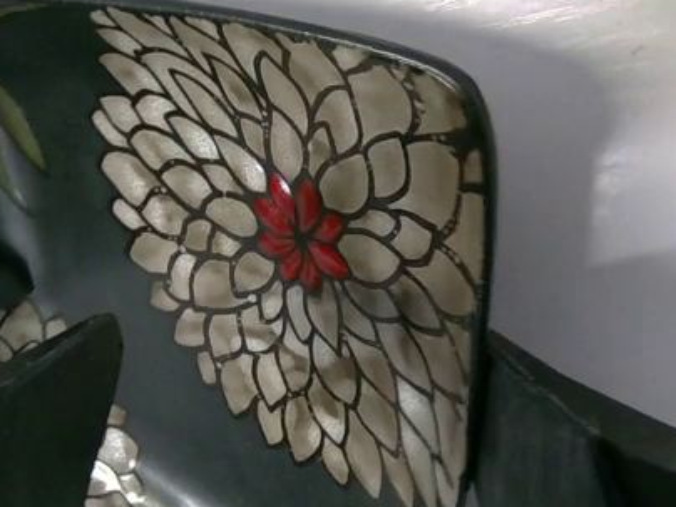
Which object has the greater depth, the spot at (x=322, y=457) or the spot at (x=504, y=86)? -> spot at (x=322, y=457)
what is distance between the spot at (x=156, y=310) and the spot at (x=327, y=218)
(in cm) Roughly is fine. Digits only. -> 8
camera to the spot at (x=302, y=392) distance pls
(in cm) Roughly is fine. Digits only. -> 17
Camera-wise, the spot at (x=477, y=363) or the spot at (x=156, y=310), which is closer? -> spot at (x=477, y=363)
